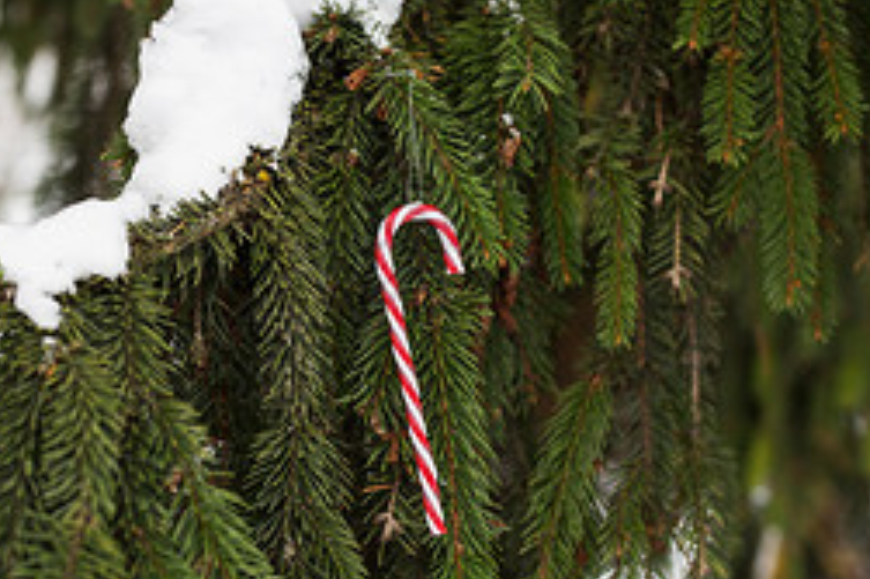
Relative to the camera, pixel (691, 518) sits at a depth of 60 cm.
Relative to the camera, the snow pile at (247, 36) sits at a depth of 53 cm.
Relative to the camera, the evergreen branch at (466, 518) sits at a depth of 51 cm.
